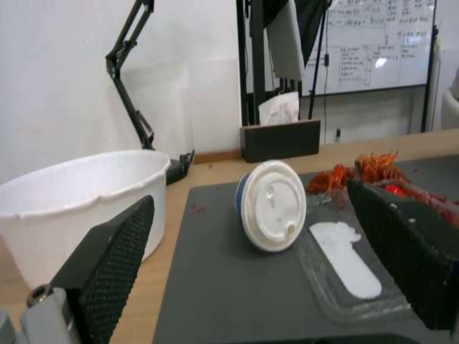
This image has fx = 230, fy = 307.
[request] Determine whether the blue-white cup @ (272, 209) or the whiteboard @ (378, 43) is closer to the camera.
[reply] blue-white cup
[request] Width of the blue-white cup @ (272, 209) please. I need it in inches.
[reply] 3.5
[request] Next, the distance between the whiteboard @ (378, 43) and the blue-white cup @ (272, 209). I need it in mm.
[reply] 2849
